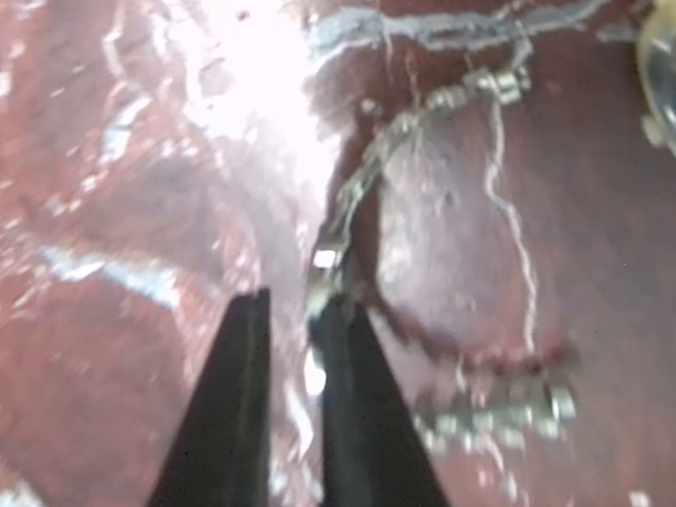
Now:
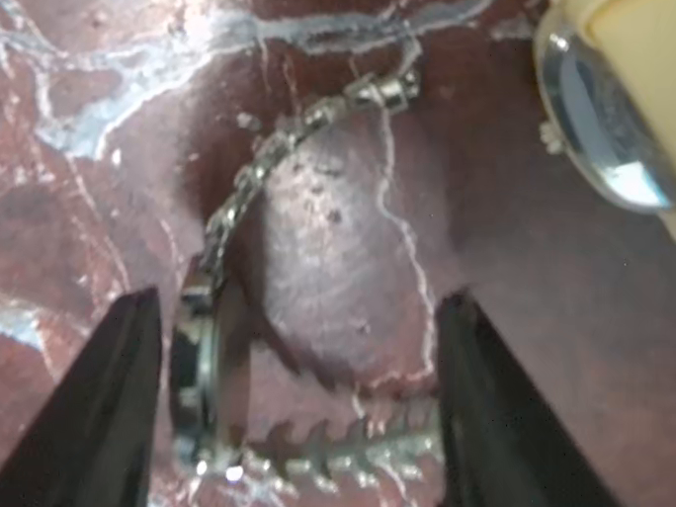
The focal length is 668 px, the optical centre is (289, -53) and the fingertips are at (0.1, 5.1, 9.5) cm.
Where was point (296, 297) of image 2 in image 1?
[408, 271]
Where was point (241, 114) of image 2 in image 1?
[366, 100]
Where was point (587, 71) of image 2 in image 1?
out of view
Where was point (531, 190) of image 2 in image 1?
[631, 181]
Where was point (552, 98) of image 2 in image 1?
[655, 94]
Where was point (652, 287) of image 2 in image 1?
out of view
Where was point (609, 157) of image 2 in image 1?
out of view
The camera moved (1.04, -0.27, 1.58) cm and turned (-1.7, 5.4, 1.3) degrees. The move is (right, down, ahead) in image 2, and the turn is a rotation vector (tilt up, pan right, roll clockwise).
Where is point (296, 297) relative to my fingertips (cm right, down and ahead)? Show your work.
Same point in image 1: (408, 271)
Lens distortion: small
Corrected for the turn = (408, 271) rotated by (1.7, -5.4, -1.3) degrees = (350, 241)
Disparity in y = 241 - 297 = -56 px
Pixels from centre = 241 - (-53) = 294 px
Depth = (focal length × move down - pixels from centre × move ahead) / disparity = (668 × (-0.27) - 294 × 1.58) / (-56) = (-180.36 - 464.52) / (-56) = -644.88 / (-56) = 11.5 cm
Right of the camera ≈ 0.1 cm
Down from the camera ≈ 5.6 cm
From the fingertips = (right, down, depth) - fingertips = (0.1, 5.6, 11.5) - (0.1, 5.1, 9.5) = (0.0, 0.5, 2.0) cm
If I closed now, would that point be between the fingertips? no
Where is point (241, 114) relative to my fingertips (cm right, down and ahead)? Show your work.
Same point in image 1: (366, 100)
Lens distortion: small
Corrected for the turn = (366, 100) rotated by (1.7, -5.4, -1.3) degrees = (306, 77)
Disparity in x = 306 - 241 = 65 px
Pixels from centre = 306 - 289 = 17 px
Depth = (focal length × move right - pixels from centre × move ahead) / disparity = (668 × 1.04 - 17 × 1.58) / 65 = (694.72 - 26.86) / 65 = 667.86 / 65 = 10.3 cm
Right of the camera ≈ -0.7 cm
Down from the camera ≈ 2.4 cm
From the fingertips = (right, down, depth) - fingertips = (-0.7, 2.4, 10.3) - (0.1, 5.1, 9.5) = (-0.8, -2.7, 0.8) cm
If I closed now, would that point be between the fingertips? no
